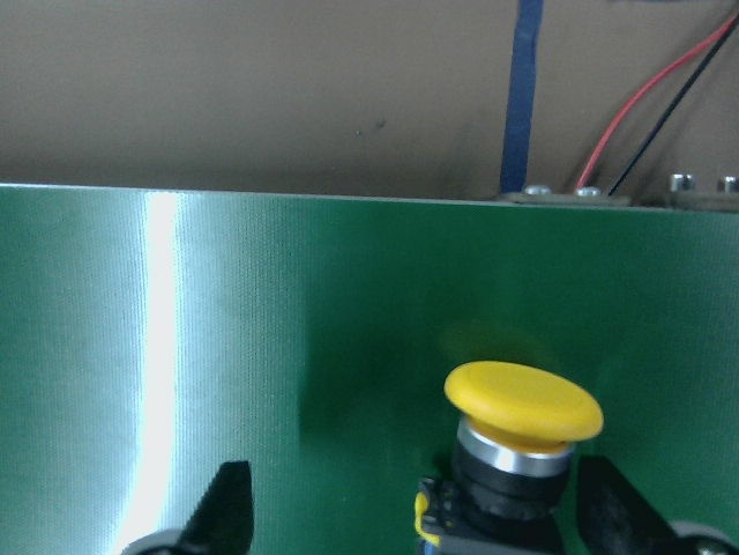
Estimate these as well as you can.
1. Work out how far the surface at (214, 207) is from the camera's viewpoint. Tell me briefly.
It's 0.158 meters away.
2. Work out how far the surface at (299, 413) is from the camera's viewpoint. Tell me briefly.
It's 0.166 meters away.
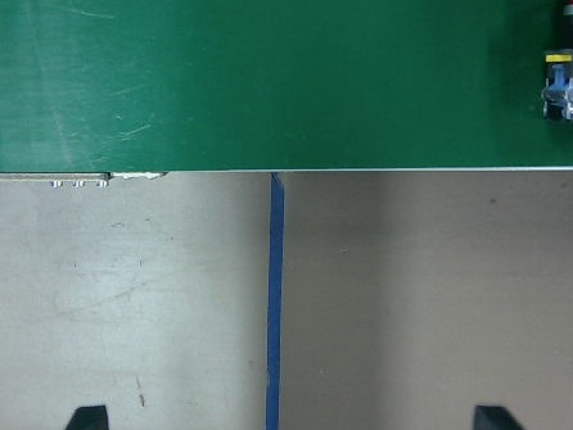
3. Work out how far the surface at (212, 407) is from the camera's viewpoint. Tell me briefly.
It's 0.466 meters away.
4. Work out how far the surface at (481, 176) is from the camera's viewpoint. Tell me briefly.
It's 0.449 meters away.
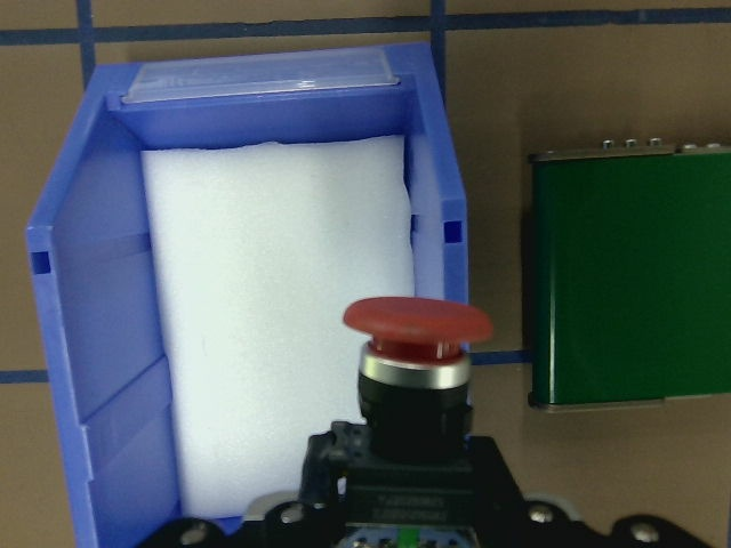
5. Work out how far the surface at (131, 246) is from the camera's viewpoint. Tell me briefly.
It's 0.312 meters away.
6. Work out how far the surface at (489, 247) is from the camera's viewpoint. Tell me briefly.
It's 0.381 meters away.
